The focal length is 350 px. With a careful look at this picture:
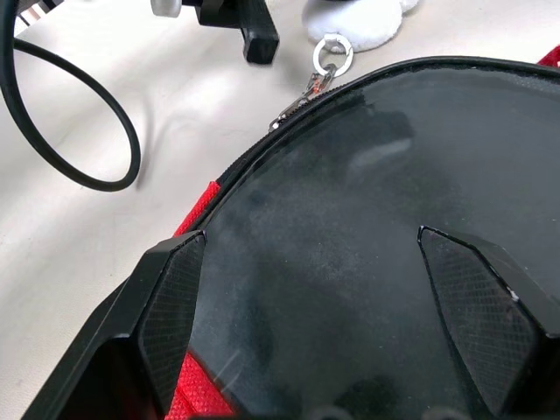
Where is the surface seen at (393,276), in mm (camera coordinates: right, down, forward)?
(36, 20, 105)

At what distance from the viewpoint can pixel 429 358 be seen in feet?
0.299

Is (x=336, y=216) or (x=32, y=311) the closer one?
(x=336, y=216)

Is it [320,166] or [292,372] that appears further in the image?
[320,166]

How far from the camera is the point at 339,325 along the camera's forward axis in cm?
11.2

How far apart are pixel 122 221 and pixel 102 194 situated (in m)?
0.031

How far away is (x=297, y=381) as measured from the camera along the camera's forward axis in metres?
0.100

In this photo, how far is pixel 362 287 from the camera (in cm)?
10.6

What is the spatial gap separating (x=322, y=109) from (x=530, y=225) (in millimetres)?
94

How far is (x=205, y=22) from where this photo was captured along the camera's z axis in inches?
6.82

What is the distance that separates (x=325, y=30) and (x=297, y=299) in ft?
0.532

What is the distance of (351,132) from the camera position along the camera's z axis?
0.462 ft

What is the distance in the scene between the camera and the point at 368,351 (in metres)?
0.103

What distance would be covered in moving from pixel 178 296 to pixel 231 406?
44 millimetres

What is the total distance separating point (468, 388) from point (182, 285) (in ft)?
0.241

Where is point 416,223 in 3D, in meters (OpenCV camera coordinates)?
(0.046, 0.004, 0.112)

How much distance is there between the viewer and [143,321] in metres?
0.061

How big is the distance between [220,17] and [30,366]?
18.9 cm

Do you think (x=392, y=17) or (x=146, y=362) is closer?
(x=146, y=362)

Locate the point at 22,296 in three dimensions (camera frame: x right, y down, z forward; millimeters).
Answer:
(-137, 46, 184)

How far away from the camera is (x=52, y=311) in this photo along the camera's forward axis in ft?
0.562

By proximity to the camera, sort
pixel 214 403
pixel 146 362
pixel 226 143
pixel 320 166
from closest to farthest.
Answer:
1. pixel 146 362
2. pixel 214 403
3. pixel 320 166
4. pixel 226 143

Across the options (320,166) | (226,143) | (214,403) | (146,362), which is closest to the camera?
(146,362)
